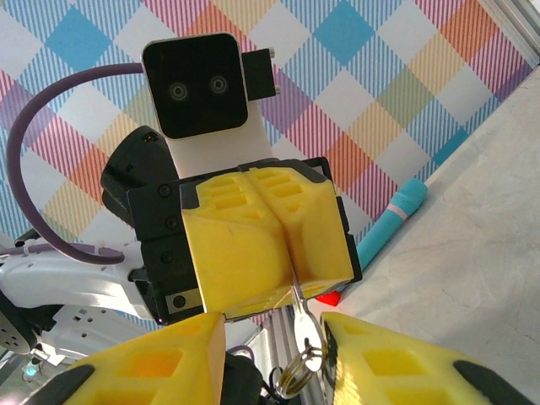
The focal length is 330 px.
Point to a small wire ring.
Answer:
[294,376]

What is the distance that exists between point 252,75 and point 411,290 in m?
0.40

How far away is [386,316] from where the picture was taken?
455mm

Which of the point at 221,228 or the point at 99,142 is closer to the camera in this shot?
the point at 221,228

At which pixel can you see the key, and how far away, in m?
(301,314), 0.087 m

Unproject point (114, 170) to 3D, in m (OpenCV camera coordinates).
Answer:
(-0.099, -0.021, 0.216)

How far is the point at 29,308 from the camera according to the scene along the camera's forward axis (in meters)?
0.35

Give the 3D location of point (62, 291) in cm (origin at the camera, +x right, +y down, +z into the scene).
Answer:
(-19.9, 8.6, 32.1)

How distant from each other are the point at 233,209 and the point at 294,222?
0.02 metres

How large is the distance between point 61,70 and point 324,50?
19.56 inches

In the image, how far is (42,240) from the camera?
0.36 metres

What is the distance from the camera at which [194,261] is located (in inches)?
3.78

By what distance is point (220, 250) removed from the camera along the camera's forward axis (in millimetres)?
91

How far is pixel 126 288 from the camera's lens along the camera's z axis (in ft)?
0.93

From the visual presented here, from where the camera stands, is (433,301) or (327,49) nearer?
(433,301)

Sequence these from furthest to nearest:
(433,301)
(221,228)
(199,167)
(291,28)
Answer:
1. (291,28)
2. (433,301)
3. (199,167)
4. (221,228)

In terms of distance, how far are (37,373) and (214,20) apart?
63.9cm

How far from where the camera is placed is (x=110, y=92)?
0.63 metres

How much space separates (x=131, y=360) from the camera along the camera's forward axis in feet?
0.22
